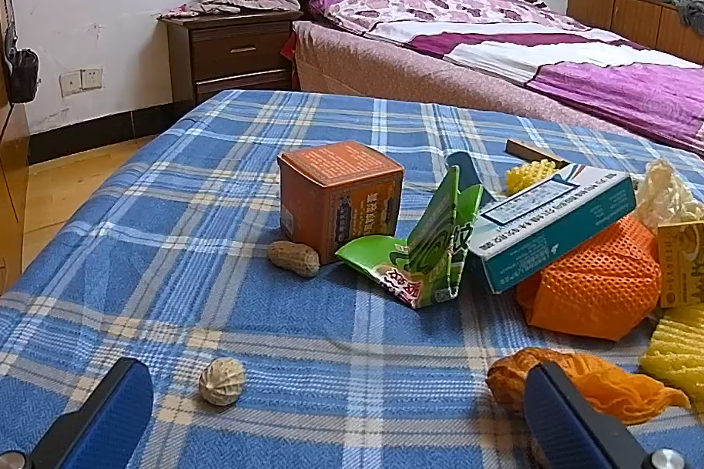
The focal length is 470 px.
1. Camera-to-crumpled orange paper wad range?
14.5 cm
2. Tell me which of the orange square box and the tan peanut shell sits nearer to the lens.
the tan peanut shell
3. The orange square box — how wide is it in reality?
6.2 cm
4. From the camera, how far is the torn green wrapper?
22.8 cm
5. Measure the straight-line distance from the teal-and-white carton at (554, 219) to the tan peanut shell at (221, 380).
15.4 cm
